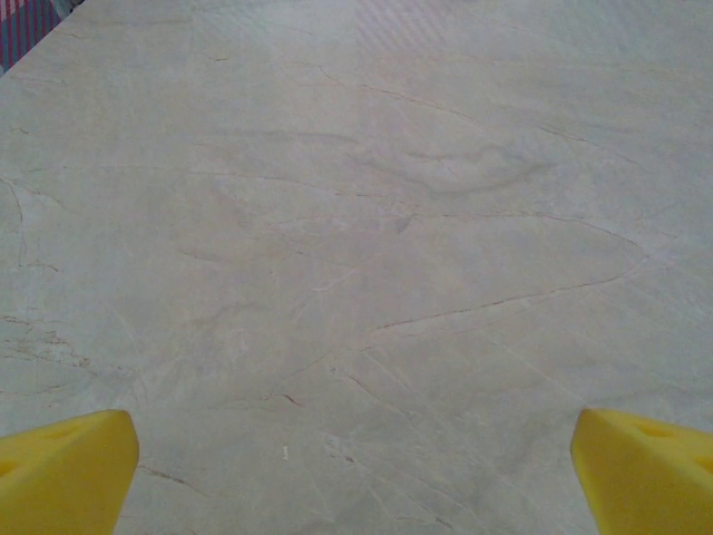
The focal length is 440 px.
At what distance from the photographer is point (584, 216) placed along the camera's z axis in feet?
0.637

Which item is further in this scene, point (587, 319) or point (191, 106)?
point (191, 106)

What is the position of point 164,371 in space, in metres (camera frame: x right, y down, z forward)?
(-0.066, 0.036, 0.155)

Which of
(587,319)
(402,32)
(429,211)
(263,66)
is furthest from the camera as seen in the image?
(402,32)

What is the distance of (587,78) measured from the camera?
259 millimetres

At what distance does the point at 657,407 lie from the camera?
5.65 inches

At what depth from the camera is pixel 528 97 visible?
0.814 ft

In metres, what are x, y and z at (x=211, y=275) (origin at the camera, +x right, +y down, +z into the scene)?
(-0.057, 0.003, 0.179)

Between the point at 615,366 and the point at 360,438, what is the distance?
0.305 feet

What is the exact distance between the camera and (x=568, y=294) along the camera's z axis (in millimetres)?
170

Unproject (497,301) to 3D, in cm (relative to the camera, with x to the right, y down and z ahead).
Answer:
(5.7, 1.3, 16.9)

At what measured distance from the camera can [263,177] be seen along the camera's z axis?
21.3cm

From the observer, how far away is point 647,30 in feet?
0.954

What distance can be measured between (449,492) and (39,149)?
9.96 inches

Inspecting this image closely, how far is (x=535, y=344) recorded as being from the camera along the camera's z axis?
15.8 cm

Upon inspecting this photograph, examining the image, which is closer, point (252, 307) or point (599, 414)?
point (599, 414)

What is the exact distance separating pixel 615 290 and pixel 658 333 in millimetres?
21

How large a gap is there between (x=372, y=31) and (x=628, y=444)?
0.294 m

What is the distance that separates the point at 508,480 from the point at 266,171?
0.545 feet

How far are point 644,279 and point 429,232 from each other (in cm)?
8.8

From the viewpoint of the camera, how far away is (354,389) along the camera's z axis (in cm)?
14.9

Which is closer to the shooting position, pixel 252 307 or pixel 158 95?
pixel 252 307

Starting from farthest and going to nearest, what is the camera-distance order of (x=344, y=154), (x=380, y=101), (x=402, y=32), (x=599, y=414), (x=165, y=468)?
(x=402, y=32)
(x=380, y=101)
(x=344, y=154)
(x=165, y=468)
(x=599, y=414)
